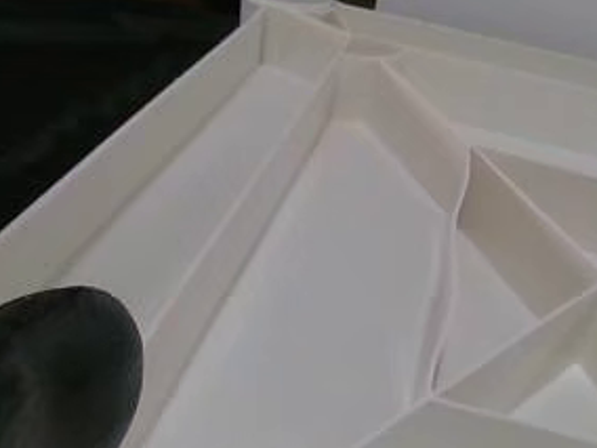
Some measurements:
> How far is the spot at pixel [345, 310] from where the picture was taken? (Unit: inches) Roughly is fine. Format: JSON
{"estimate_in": 10}
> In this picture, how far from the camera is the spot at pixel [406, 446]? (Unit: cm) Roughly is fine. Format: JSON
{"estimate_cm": 19}
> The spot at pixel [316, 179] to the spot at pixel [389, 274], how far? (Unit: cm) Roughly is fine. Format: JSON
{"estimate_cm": 6}
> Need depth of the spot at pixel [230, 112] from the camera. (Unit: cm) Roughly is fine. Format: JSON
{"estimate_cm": 34}
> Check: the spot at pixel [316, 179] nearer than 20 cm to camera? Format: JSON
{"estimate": false}
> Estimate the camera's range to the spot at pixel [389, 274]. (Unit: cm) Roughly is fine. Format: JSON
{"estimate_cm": 26}
